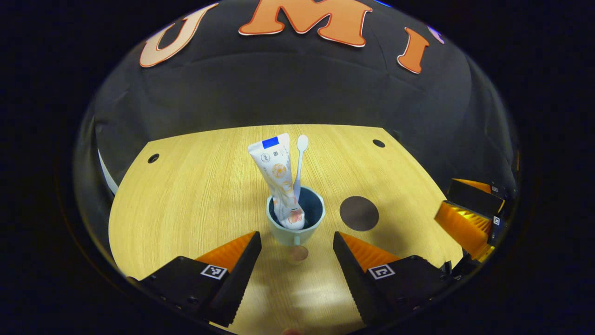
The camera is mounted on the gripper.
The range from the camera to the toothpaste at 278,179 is 17.8 centimetres.
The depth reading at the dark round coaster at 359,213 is 32.5 centimetres.
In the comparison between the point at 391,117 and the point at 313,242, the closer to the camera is the point at 313,242.
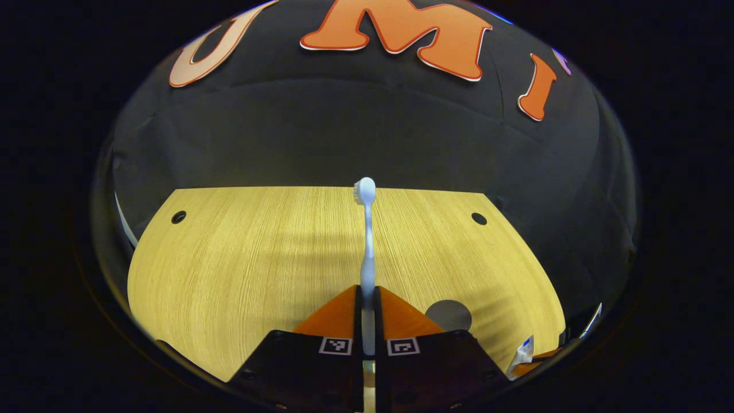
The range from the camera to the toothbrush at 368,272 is 14.5 centimetres.
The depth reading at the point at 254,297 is 25.2 centimetres.
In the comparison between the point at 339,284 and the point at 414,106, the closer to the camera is the point at 339,284.
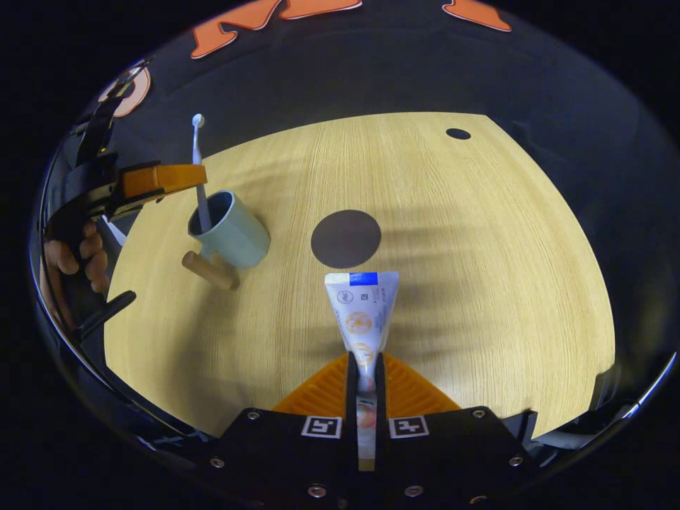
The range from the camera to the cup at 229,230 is 23.4 centimetres.
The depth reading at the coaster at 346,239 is 28.5 centimetres.
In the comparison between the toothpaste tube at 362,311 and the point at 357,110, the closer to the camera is the toothpaste tube at 362,311.
